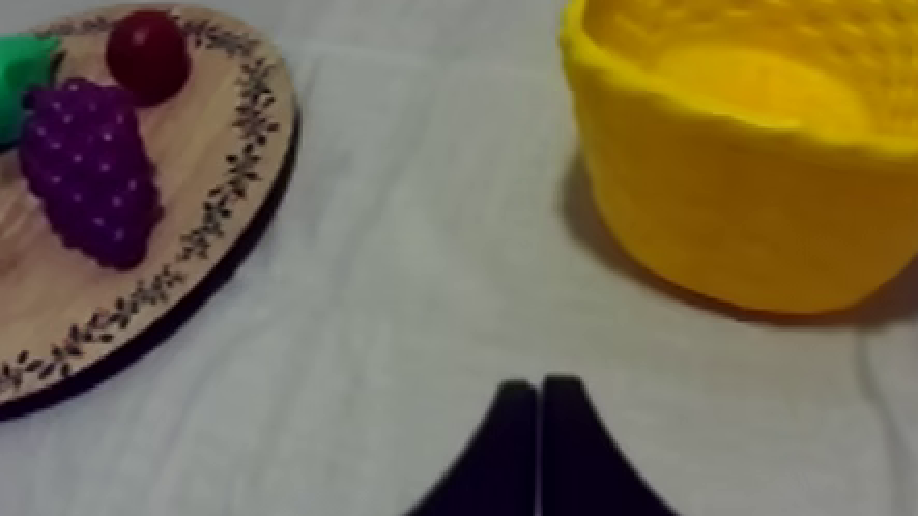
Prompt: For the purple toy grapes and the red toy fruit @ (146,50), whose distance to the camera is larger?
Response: The red toy fruit

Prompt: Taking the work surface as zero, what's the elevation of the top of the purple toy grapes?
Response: 5.2cm

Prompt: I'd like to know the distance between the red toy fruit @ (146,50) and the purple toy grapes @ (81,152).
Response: 9.6cm

